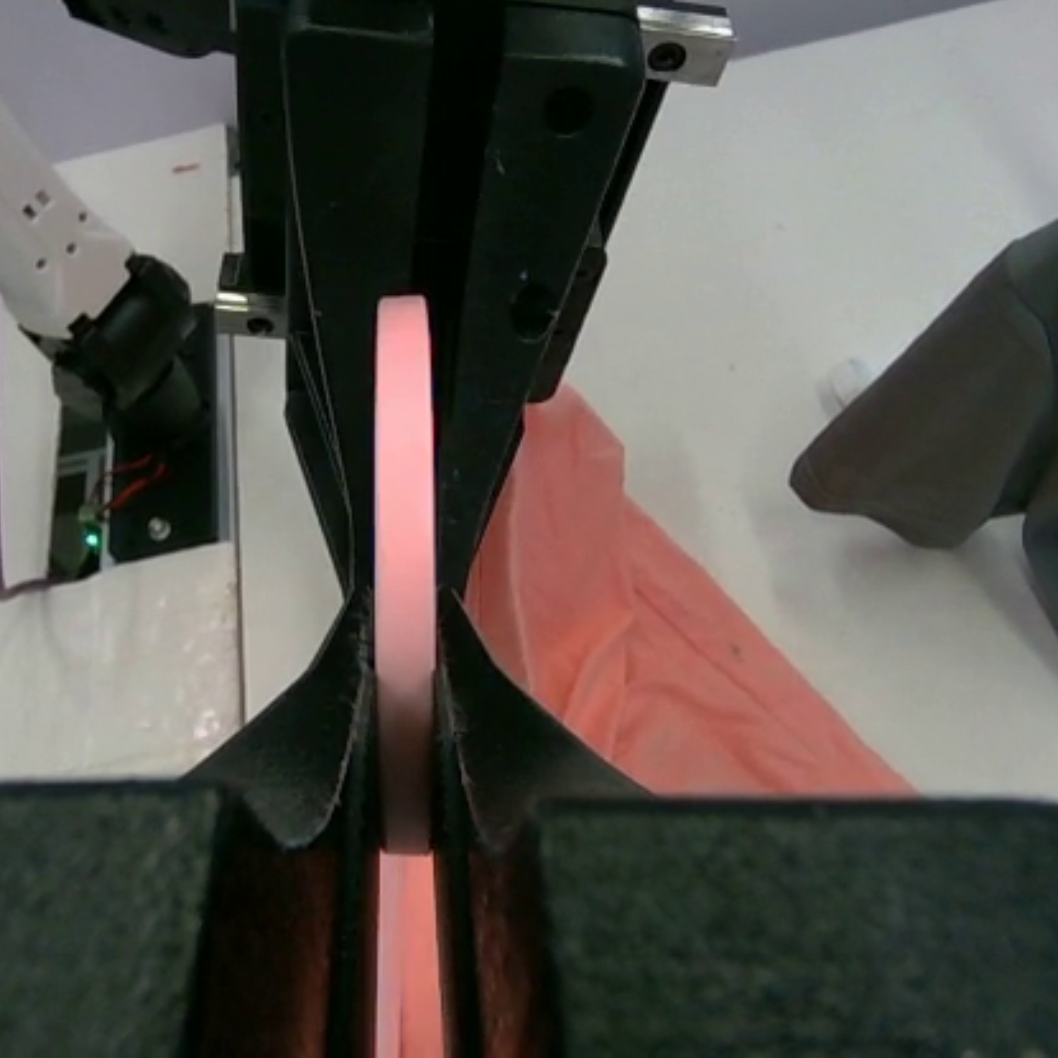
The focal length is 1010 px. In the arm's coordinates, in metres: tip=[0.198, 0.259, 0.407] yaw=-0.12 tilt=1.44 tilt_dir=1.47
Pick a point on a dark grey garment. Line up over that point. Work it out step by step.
Dark grey garment: at (1054, 401)
Going straight down, the gripper lands at: (411, 582)
Gap right in the image ≈ 0.223 m
Gap up in the image ≈ 0.176 m
Image right, in the arm's axes = (cos(yaw), sin(yaw)) = (cos(-0.12), sin(-0.12)) = (0.993, -0.120)
Image up, in the arm's axes = (-sin(yaw), cos(yaw)) = (0.120, 0.993)
Move = gap right · image right + gap up · image up = 0.223 · (0.993, -0.120) + 0.176 · (0.120, 0.993) = (0.243, 0.148) m
Goal = tip + move = (0.198, 0.259) + (0.243, 0.148) = (0.441, 0.407) m
Length of the move = √(0.243² + 0.148²) = 0.285 m
Lined up before the move (within 0.02 m)? 0.285 ≥ 0.02, so no
